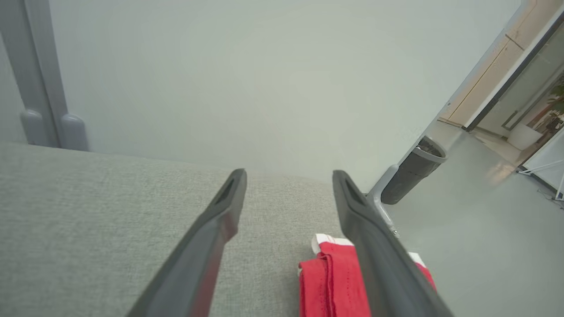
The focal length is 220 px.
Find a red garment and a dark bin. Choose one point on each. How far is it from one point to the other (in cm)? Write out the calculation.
Red garment: at (328, 281), depth ≈ 16.2 cm
Dark bin: at (412, 176), depth ≈ 91.2 cm
Offset in the image plane ≈ 52.1 cm
Depth offset = 91.2 - 16.2 = 75.0 cm
Distance = sqrt(offset in the image plane^2 + depth offset^2) = sqrt(52.1^2 + 75.0^2) = 91.3 cm
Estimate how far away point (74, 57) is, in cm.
38.1
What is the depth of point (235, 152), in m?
0.59
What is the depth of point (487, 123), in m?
3.06
